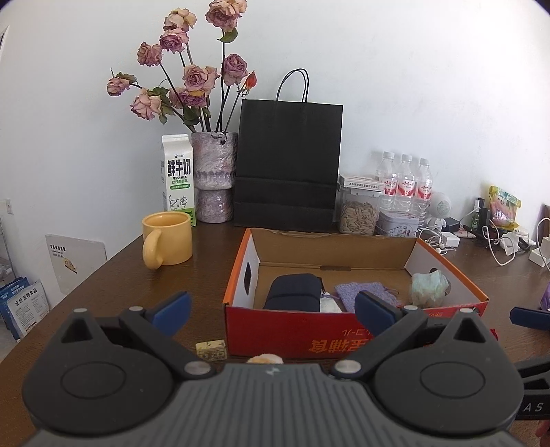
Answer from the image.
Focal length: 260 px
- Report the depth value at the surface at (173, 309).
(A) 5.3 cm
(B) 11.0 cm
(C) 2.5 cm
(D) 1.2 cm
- (B)
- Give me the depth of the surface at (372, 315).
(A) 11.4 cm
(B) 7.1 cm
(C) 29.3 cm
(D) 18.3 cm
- (A)
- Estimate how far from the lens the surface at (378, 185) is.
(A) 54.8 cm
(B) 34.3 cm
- (A)
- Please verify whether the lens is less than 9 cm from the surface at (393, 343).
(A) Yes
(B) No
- (A)
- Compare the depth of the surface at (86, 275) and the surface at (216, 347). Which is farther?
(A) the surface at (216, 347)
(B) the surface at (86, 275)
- (B)
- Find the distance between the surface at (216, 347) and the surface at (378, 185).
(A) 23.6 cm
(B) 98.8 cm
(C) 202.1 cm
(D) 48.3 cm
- (D)
